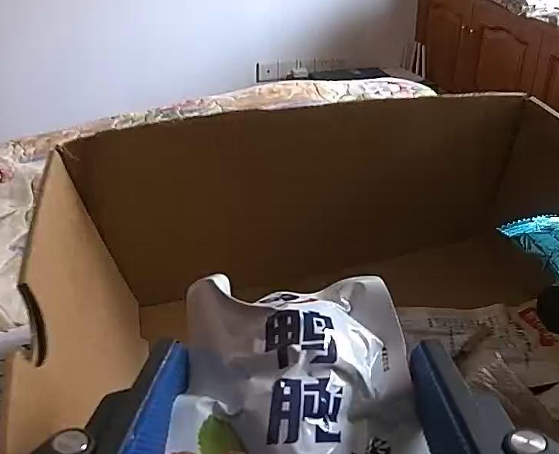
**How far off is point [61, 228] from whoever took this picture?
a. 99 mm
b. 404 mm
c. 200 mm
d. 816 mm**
c. 200 mm

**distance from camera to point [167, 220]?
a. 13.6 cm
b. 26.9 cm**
b. 26.9 cm

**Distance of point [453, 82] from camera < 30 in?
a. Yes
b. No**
b. No

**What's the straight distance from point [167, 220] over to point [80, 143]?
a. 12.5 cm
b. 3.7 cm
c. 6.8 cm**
c. 6.8 cm

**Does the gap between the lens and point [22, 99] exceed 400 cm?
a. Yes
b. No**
b. No

